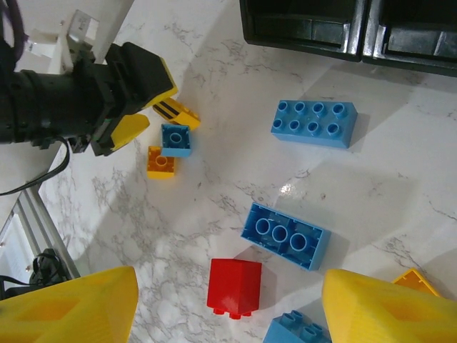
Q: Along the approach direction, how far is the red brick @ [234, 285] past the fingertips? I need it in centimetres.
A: 9.2 centimetres
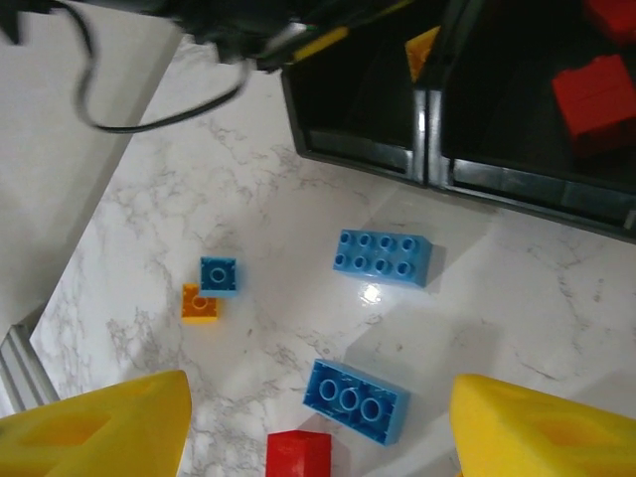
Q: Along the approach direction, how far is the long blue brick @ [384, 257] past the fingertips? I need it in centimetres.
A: 16.7 centimetres
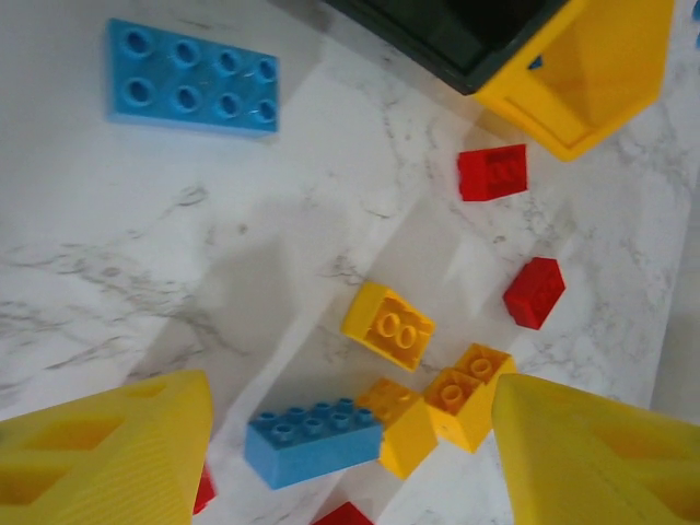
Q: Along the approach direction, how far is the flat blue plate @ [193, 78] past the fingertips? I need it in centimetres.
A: 10.1 centimetres
